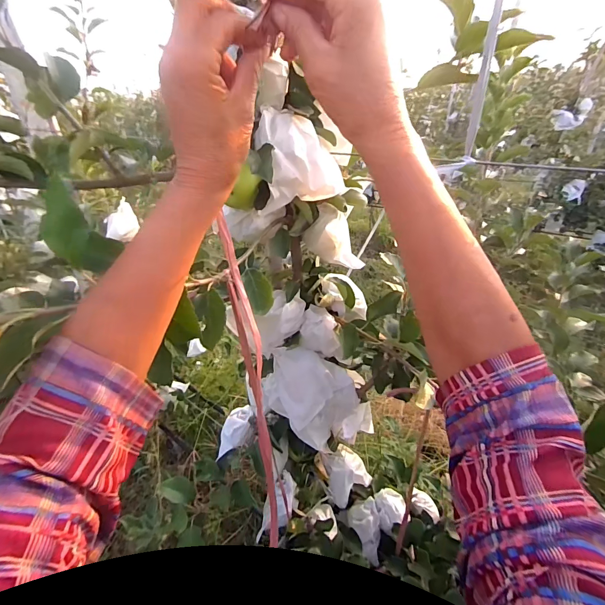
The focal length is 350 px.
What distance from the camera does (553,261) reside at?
81.9 cm

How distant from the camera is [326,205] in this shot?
564 mm

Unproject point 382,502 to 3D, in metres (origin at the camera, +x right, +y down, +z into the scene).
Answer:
(0.182, 0.456, 0.792)

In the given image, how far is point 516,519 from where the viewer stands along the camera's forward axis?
205 millimetres

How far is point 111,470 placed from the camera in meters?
0.255

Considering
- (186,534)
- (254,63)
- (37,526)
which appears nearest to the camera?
(37,526)

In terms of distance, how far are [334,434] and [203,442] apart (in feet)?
1.982

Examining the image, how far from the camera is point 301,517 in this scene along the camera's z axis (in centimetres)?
70.2

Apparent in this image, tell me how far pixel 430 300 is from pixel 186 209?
7.56 inches

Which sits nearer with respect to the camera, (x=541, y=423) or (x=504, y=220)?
(x=541, y=423)

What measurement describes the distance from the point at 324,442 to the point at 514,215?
66.9cm

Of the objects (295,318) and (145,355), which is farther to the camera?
(295,318)

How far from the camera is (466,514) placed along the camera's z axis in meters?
0.238

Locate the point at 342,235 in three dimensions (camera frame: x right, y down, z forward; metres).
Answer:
(0.066, -0.111, 0.574)

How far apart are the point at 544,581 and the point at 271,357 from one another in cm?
48.0

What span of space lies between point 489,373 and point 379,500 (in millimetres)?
687

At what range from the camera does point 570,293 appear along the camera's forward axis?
2.761 ft

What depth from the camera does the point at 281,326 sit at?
1.896 ft

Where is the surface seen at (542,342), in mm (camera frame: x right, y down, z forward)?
(558, 92, 810)

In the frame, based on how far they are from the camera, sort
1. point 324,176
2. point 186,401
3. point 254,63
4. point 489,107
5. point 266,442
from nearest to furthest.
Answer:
point 254,63, point 266,442, point 324,176, point 489,107, point 186,401

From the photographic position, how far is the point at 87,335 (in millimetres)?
245

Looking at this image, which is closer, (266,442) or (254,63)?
(254,63)

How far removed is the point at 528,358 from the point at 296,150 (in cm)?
35.3
